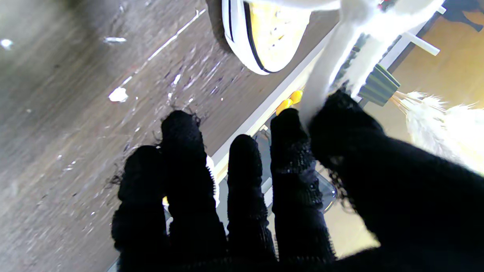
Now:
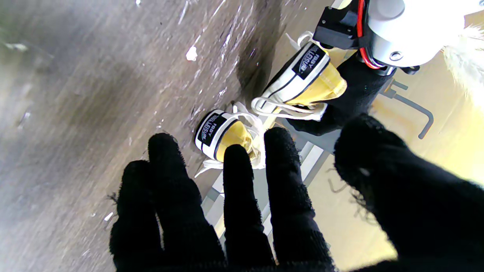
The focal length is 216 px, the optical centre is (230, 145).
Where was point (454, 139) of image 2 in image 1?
hidden
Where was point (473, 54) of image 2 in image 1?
[430, 125]
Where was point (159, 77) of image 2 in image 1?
[61, 121]
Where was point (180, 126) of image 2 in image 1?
[106, 164]
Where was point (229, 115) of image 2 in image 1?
hidden
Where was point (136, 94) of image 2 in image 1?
[19, 142]
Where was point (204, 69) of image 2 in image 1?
[142, 108]
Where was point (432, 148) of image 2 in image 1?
hidden
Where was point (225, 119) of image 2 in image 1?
hidden
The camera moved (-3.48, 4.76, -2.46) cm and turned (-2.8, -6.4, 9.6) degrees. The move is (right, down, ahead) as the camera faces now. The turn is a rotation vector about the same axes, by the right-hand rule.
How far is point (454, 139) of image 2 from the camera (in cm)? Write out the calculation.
Same point in image 1: hidden, so can't triangulate
Depth by eye ≈ 47.6 cm
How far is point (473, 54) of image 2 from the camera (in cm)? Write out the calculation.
Same point in image 1: (430, 125)
Lens distortion: too large to triangulate
Depth by eye ≈ 44.8 cm
